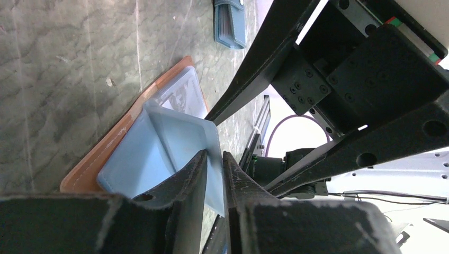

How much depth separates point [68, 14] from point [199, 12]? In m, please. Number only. 0.134
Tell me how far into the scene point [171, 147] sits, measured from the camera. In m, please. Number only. 0.178
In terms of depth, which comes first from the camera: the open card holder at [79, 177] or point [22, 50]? point [22, 50]
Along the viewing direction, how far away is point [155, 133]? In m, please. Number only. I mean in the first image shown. 0.179
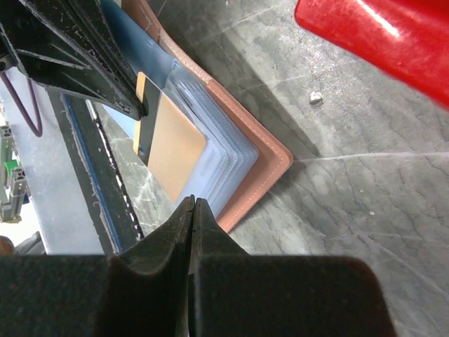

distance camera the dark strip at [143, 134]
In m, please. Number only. 0.201
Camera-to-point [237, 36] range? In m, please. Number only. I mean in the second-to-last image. 0.298
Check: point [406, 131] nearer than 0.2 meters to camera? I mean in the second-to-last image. yep
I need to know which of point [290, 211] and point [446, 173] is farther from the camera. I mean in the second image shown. point [290, 211]
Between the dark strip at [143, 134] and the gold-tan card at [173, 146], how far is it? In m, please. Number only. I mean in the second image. 0.033
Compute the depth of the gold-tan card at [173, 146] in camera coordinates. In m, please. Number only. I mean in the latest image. 0.180
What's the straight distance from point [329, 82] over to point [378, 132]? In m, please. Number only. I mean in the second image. 0.030
